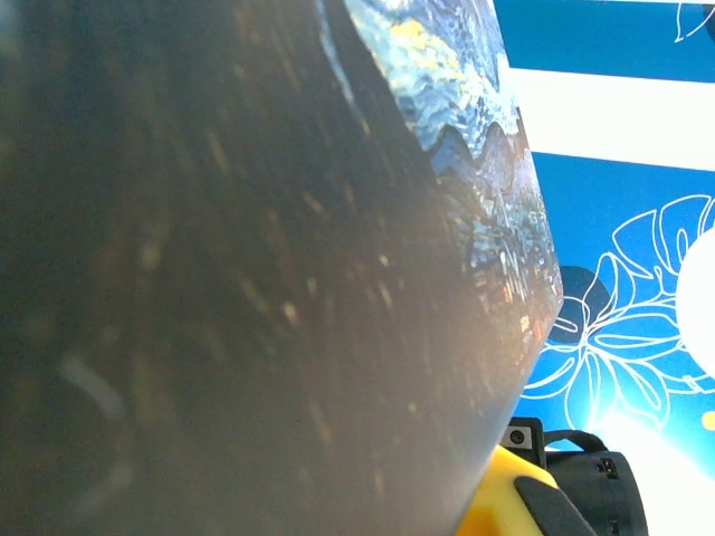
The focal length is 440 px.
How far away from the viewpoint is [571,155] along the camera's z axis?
1.993 feet

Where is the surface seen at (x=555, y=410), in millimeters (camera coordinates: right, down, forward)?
(283, 208, 627)

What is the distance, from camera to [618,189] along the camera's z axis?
0.60 metres

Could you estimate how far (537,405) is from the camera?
63.1 centimetres

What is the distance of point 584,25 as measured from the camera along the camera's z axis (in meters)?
0.60

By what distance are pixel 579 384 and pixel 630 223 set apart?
0.24 meters

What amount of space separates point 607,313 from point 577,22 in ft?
1.32

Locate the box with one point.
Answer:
[257, 268]

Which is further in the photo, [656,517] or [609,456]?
[656,517]

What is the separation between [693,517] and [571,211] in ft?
1.49

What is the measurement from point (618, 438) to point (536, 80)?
516 mm

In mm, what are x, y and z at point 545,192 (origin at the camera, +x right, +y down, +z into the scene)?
(263, -102, 616)

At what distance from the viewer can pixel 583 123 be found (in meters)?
0.60

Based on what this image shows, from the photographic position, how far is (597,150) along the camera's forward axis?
0.60m

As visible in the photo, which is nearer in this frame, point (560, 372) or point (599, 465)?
point (599, 465)

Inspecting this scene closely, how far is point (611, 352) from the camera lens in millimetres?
610

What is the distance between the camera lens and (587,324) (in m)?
0.61
